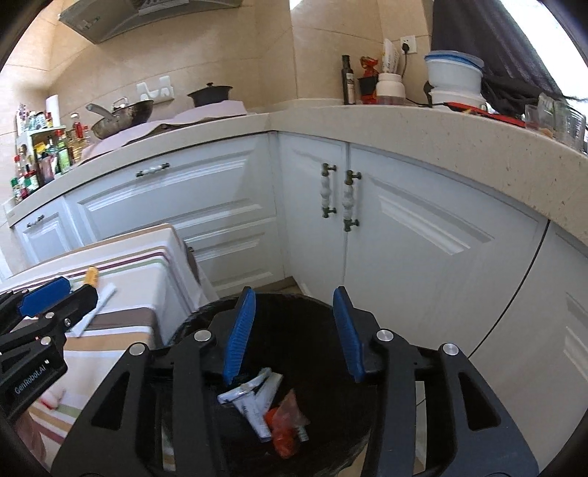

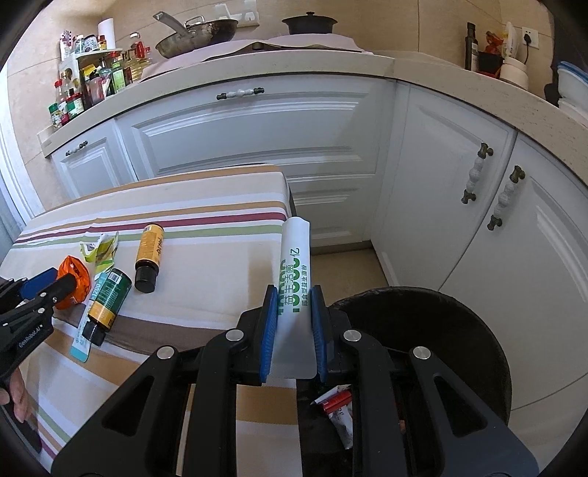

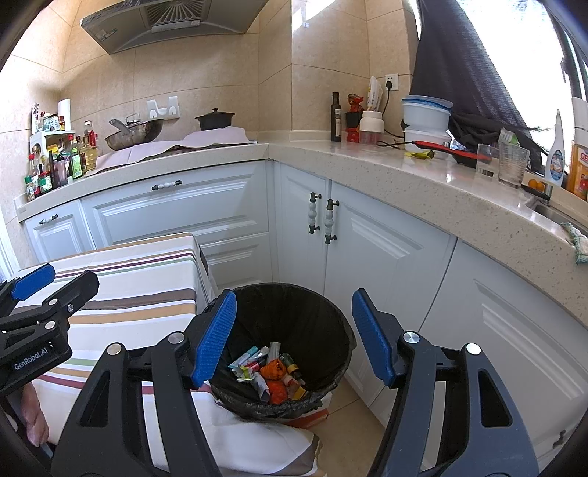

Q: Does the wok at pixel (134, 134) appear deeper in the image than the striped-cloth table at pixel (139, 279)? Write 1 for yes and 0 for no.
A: 1
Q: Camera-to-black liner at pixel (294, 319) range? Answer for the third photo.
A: 47.1 cm
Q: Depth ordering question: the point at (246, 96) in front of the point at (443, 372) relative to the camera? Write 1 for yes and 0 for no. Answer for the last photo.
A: 0
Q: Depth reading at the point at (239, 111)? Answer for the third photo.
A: 121.3 cm
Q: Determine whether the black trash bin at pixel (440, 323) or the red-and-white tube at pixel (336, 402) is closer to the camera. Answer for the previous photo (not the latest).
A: the black trash bin
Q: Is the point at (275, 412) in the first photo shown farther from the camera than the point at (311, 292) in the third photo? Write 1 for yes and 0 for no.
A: 0
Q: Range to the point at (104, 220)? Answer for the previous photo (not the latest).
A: 24.7 cm
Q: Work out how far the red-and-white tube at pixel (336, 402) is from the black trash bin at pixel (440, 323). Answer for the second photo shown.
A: 18.9 cm
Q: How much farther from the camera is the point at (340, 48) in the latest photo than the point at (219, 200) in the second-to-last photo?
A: 55.3 cm
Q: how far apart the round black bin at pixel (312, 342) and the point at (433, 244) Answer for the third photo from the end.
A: 23.0 cm
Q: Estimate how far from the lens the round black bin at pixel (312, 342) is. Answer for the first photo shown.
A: 32.6 cm
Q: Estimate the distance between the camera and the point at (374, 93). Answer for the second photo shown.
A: 50.3 cm
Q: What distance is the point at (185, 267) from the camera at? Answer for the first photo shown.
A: 40.0 cm
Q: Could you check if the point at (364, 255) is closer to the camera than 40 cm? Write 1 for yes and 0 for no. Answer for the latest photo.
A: 0
